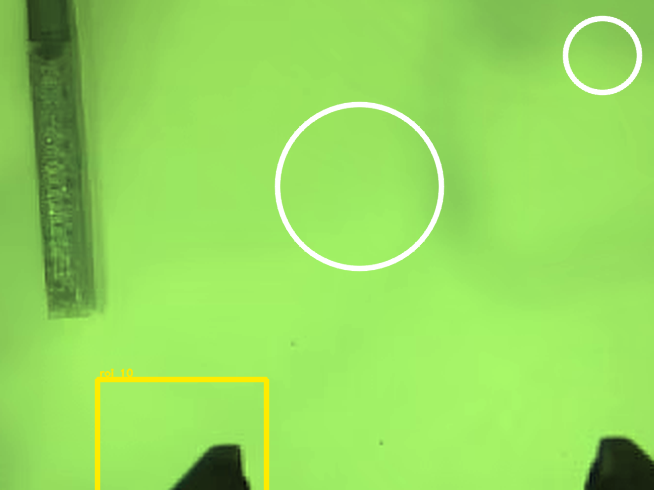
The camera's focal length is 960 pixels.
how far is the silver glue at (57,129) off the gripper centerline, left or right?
4.7 in to the left
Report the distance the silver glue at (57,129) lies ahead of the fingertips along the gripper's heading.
9.2 in
